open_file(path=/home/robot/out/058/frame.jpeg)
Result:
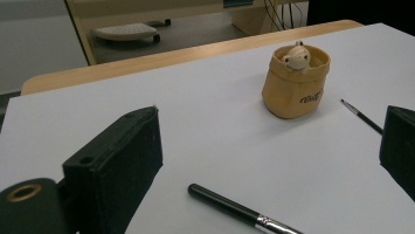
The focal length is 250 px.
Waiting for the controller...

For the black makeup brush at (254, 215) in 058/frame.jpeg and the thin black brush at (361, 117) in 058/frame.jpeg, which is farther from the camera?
the thin black brush
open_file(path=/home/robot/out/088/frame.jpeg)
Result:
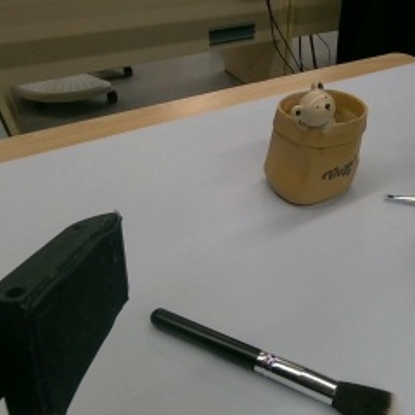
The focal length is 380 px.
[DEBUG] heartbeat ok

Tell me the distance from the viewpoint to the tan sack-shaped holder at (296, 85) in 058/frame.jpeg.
around 31 cm
